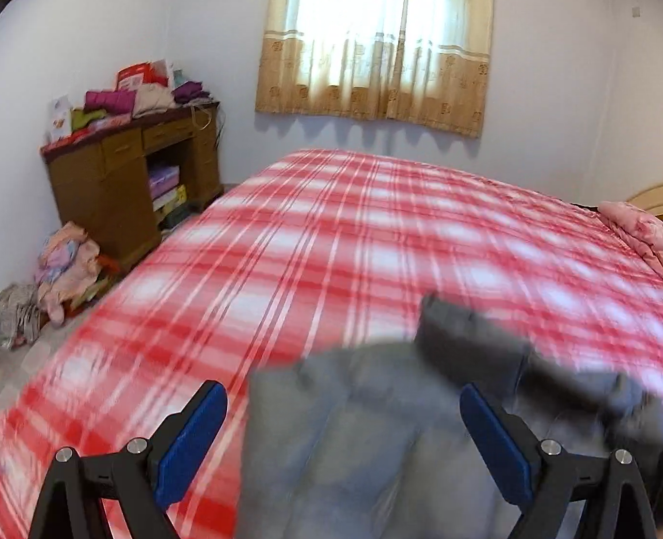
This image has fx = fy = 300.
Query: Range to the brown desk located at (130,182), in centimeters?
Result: Close to 114.2 cm.
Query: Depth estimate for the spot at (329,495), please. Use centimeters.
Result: 15.6 cm.
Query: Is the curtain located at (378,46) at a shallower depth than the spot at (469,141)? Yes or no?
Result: Yes
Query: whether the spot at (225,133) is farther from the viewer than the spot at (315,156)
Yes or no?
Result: Yes
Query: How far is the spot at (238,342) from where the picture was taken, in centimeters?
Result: I'd say 27.6 cm.
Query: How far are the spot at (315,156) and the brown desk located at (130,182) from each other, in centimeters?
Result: About 92.4 cm, straight-line.
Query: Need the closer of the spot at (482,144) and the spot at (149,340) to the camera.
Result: The spot at (149,340) sits closer.
